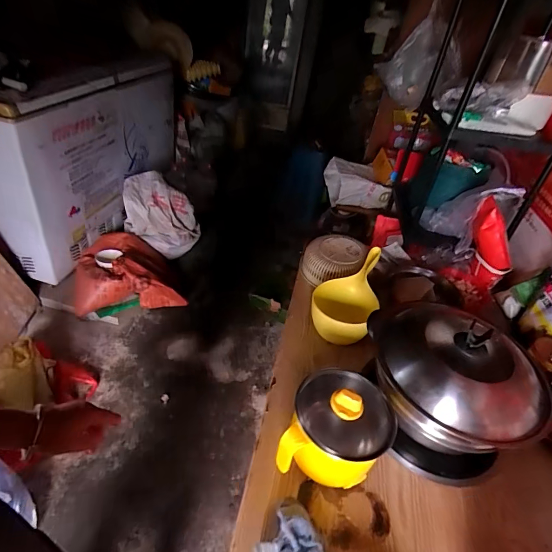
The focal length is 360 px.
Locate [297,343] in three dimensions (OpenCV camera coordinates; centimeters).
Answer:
(5.4, 17.4, 92.6)

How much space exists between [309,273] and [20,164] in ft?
3.67

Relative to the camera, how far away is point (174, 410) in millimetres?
1442

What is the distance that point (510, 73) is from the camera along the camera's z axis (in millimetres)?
1102

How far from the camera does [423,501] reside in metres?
0.66

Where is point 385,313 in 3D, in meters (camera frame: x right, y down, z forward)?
(0.238, 0.082, 0.787)

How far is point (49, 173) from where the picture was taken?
1395 mm

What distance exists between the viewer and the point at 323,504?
24.78 inches

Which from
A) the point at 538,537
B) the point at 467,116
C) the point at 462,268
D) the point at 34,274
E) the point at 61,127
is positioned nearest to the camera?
the point at 538,537

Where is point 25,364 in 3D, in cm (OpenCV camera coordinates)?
(-87.9, 31.2, 124.0)

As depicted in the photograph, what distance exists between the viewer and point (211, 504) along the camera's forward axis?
3.983ft

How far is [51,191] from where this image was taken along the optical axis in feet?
4.70

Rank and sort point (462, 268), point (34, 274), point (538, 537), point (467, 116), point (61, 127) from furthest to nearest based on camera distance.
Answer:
point (34, 274), point (61, 127), point (462, 268), point (467, 116), point (538, 537)

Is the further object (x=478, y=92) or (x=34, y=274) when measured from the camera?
(x=34, y=274)

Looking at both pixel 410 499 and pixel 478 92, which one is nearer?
pixel 410 499

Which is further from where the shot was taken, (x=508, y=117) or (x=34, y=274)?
(x=34, y=274)

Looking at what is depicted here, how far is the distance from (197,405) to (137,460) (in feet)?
0.96

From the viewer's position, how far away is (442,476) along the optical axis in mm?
699

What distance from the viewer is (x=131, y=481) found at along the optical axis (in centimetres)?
122.1

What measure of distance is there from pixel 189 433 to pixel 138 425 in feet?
0.64

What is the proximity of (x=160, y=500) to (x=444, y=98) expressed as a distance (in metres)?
1.58

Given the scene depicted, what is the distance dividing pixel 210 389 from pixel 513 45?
5.288 feet

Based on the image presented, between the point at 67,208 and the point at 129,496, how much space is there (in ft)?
3.85
